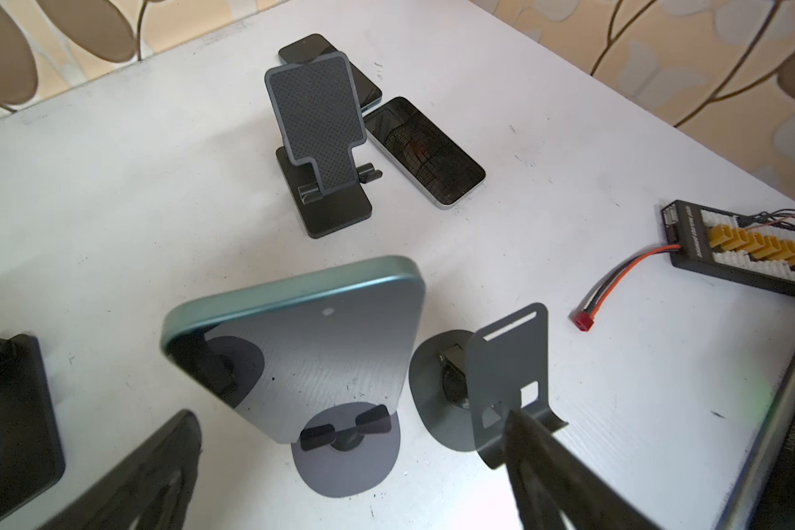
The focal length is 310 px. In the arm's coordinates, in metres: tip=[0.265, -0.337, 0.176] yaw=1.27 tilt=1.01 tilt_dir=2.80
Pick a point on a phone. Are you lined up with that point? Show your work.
Phone: pixel (309, 353)
Going straight down, the gripper lands at: (340, 437)
Gap right in the image ≈ -0.014 m
Gap up in the image ≈ 0.019 m
Image right, in the arm's axes = (cos(yaw), sin(yaw)) = (cos(1.27), sin(1.27)) = (0.296, 0.955)
Image up, in the arm's axes = (-sin(yaw), cos(yaw)) = (-0.955, 0.296)
Move = gap right × image right + gap up × image up = -0.014 × (0.296, 0.955) + 0.019 × (-0.955, 0.296) = (-0.022, -0.008) m
Target = tip + move = (0.265, -0.337) + (-0.022, -0.008) = (0.243, -0.345) m
Distance to move = √((-0.022)² + (-0.008)²) = 0.023 m
Lined up (within 0.02 m)? 0.023 ≥ 0.02, so no
